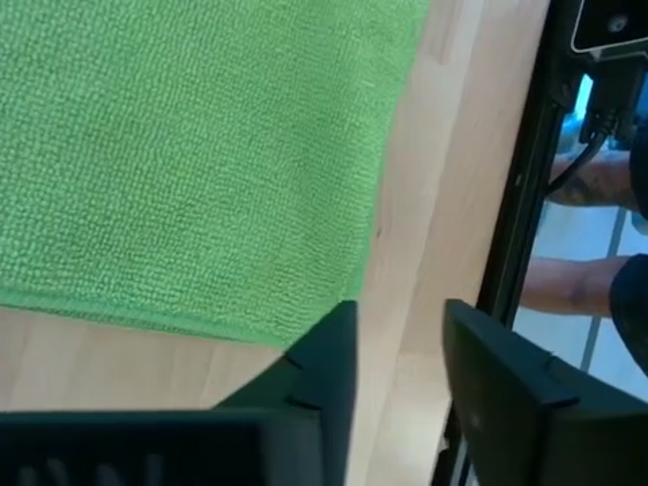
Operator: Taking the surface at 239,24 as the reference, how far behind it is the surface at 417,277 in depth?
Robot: 0.050 meters.
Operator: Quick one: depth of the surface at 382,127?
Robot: 0.183 meters.
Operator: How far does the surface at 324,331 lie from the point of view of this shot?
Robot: 0.085 meters.
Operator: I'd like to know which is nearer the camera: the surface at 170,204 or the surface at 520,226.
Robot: The surface at 170,204.
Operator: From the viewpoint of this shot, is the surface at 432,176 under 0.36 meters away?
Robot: Yes.
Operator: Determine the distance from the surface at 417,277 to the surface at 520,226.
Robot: 0.070 meters.
